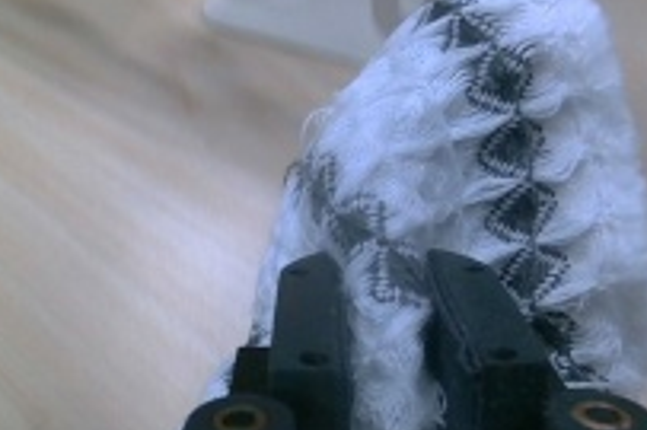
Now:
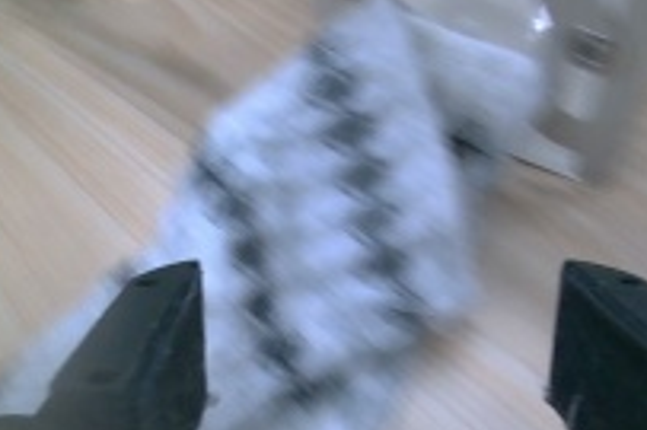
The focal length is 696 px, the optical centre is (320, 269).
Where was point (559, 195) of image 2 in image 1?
hidden
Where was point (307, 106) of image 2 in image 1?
moved
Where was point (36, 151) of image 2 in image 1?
out of view
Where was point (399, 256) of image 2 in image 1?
moved
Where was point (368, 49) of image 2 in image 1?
moved
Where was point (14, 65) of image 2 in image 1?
out of view
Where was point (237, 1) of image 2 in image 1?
out of view
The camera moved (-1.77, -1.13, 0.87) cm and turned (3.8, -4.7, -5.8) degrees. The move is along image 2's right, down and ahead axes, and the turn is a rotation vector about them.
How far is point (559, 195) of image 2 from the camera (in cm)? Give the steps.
In image 1: hidden, so can't triangulate
Depth ~ 18.4 cm
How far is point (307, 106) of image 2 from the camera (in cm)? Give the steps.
In image 1: it moved, so can't triangulate
Depth ~ 17.3 cm
